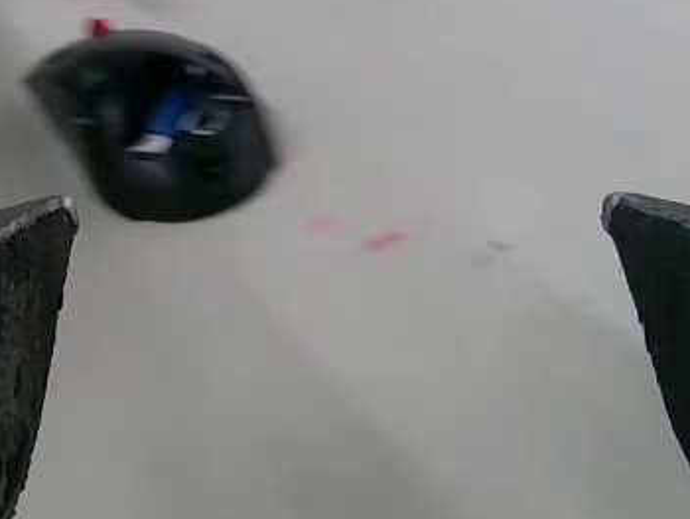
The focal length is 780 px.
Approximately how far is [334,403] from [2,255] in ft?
0.382

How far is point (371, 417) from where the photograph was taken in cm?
17.9

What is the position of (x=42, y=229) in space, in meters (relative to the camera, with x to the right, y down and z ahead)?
(-0.035, -0.003, 0.087)

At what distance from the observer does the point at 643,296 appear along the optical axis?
0.099 meters

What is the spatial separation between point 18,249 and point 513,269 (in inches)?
6.27

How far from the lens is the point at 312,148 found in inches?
10.42

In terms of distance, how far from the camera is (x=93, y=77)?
243 mm

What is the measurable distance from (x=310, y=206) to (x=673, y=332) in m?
0.156

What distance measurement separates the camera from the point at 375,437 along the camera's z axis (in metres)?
0.174

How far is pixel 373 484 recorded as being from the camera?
0.164 metres

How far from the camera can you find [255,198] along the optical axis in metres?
0.243

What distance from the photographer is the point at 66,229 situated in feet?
0.315

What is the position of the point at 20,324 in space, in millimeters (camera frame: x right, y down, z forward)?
(-34, 7, 79)

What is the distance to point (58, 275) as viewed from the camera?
9.3 centimetres

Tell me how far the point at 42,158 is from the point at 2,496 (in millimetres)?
214

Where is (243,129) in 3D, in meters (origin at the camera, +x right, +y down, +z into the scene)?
(-0.032, -0.041, 0.241)
